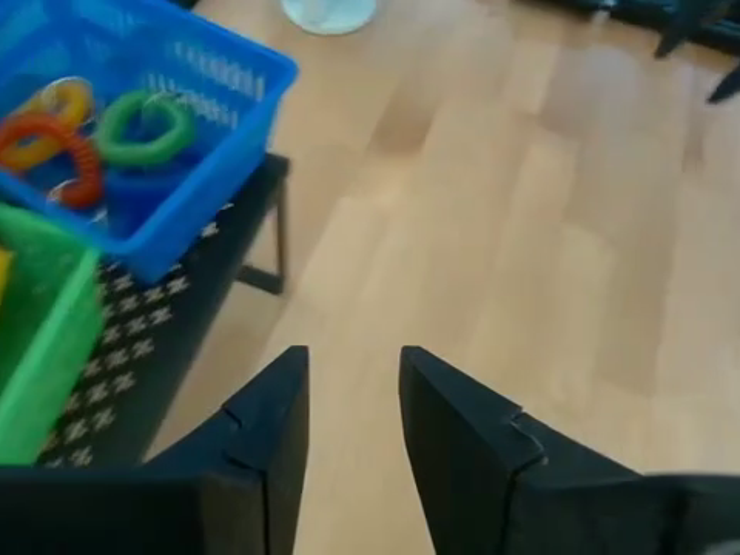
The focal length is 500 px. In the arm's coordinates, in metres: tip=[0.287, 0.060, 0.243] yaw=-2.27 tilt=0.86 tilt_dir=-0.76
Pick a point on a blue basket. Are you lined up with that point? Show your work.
Blue basket: pixel (40, 131)
Spot straight below the gripper: (299, 496)
Offset right in the picture ~ -0.129 m
Offset up in the picture ~ 0.137 m
Picture right, in the arm's axes = (cos(yaw), sin(yaw)) = (cos(-2.27), sin(-2.27)) = (-0.644, -0.765)
Picture up, in the arm's axes = (-sin(yaw), cos(yaw)) = (0.765, -0.644)
Move = offset right * picture right + offset up * picture up = -0.129 * (-0.644, -0.765) + 0.137 * (0.765, -0.644) = (0.188, 0.010) m
Target = tip + move = (0.287, 0.060) + (0.188, 0.010) = (0.475, 0.070) m
Length of the move = sqrt(0.188**2 + 0.010**2) = 0.188 m
Lined up (within 0.02 m)? 0.188 >= 0.02, so no
